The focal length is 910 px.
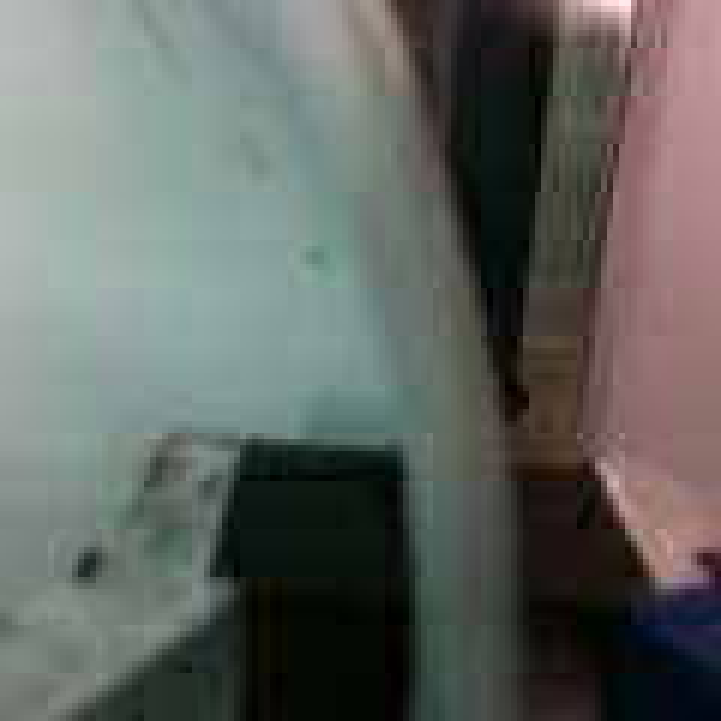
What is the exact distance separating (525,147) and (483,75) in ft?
0.045

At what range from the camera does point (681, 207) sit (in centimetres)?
20.4

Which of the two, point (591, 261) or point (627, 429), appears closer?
point (591, 261)

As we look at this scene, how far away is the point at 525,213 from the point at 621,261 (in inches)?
2.36

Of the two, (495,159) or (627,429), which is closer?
(495,159)

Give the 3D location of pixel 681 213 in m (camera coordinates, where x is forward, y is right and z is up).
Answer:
(0.204, 0.065, 0.039)

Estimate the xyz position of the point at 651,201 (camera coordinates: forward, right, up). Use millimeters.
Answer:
(204, 58, 42)

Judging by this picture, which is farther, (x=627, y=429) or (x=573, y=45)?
(x=627, y=429)

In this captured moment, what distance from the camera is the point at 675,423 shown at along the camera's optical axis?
221 mm

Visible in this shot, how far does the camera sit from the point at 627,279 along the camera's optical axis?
0.691ft

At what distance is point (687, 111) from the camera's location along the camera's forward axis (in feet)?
0.642

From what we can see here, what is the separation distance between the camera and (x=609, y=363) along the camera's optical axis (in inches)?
8.58

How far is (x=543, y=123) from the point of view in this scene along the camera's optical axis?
0.500ft

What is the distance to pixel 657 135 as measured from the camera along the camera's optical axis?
19.8 cm

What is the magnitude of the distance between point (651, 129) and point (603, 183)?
0.172ft

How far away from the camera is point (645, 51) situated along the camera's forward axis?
0.192 metres

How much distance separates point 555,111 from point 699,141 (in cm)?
6.1

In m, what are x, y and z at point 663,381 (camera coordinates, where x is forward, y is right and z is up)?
(0.218, 0.065, 0.002)

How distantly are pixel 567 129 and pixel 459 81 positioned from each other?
0.020m

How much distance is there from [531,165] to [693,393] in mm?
89

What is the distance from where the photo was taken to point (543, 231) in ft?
0.519
